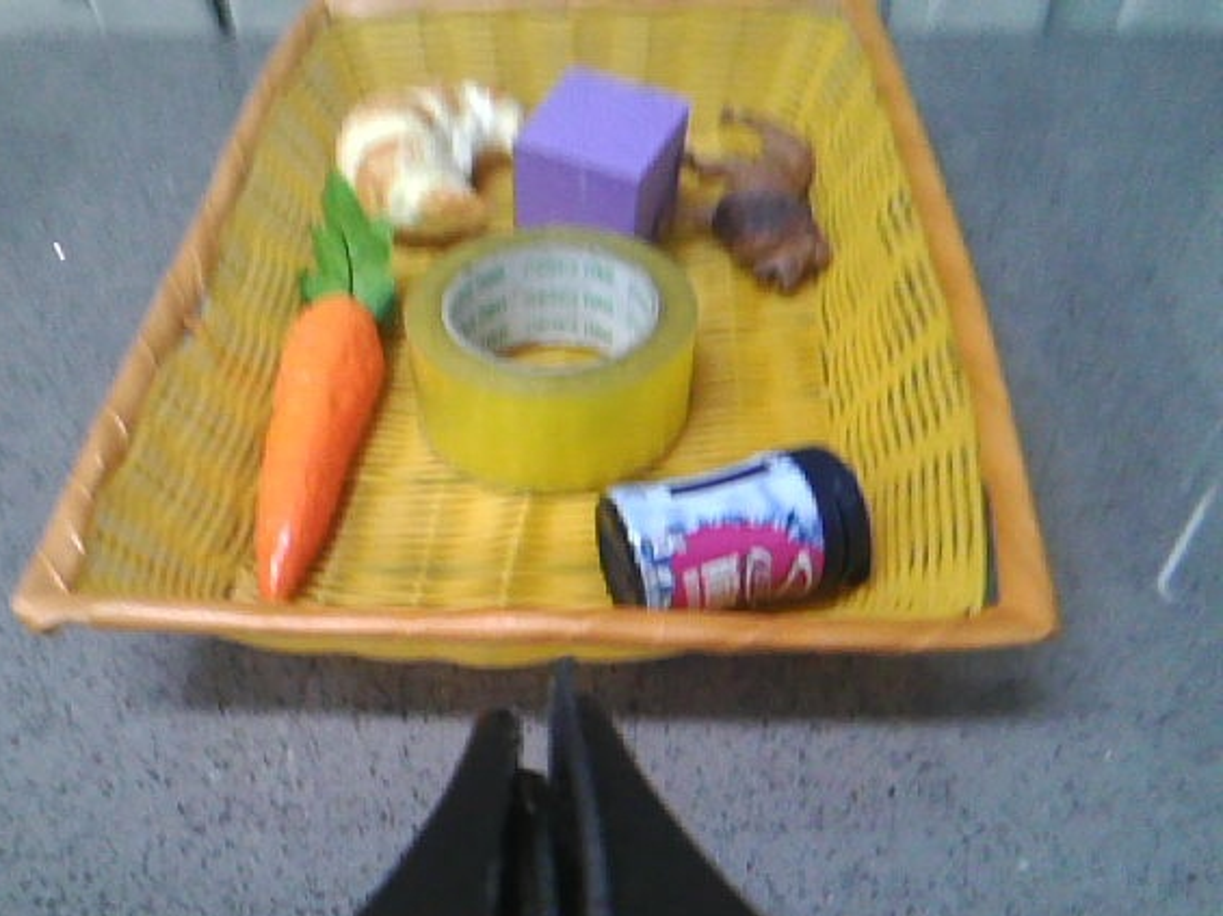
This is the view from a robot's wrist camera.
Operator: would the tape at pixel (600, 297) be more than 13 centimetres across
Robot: nope
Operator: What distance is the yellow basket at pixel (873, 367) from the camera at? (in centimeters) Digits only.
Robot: 40.3
